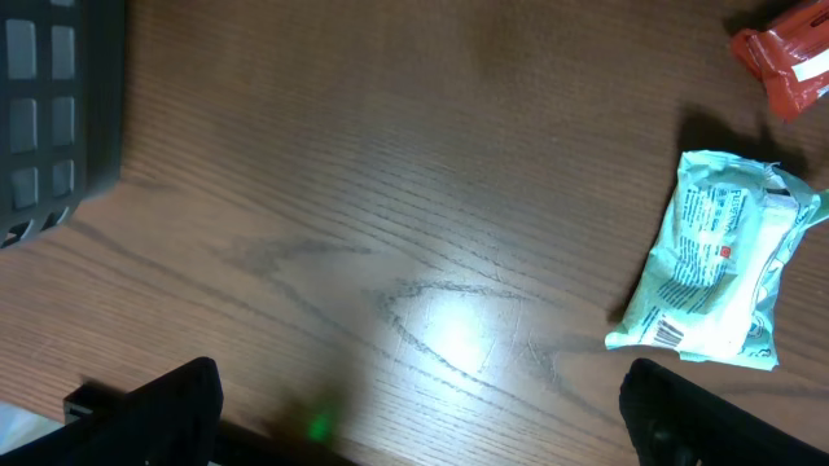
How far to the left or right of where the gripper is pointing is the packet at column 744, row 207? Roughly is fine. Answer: 6 inches right, roughly.
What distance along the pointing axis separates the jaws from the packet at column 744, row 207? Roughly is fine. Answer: Roughly 4 inches ahead of the tips.
